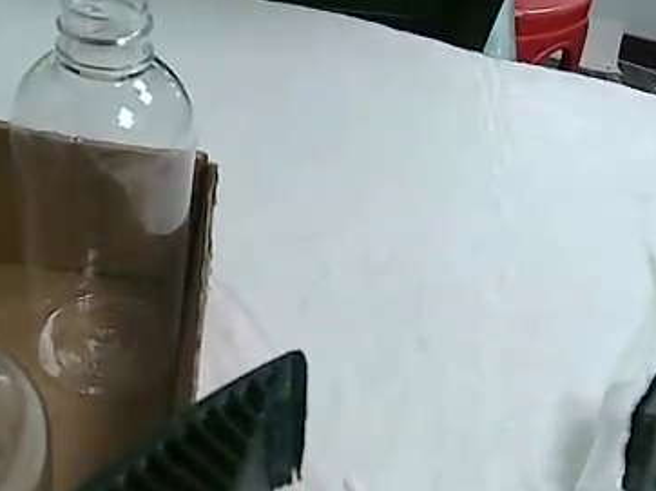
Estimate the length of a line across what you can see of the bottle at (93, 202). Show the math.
Actual size ≈ 3.6 cm
Edges: (24, 197), (186, 210)
Size in the image = √((186 - 24)² + (210 - 197)²) = 163 px
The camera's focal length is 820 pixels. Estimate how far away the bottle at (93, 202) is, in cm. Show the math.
Distance from the camera = focal length · actual size / size in the image = 820 · 3.6 / 163 = 18.1 cm
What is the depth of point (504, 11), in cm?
70.3
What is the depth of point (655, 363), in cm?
28.6
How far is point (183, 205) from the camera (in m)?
0.20
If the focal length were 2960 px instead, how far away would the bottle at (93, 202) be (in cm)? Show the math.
Distance from the camera = focal length · actual size / size in the image = 2960 · 3.6 / 163 = 65.4 cm
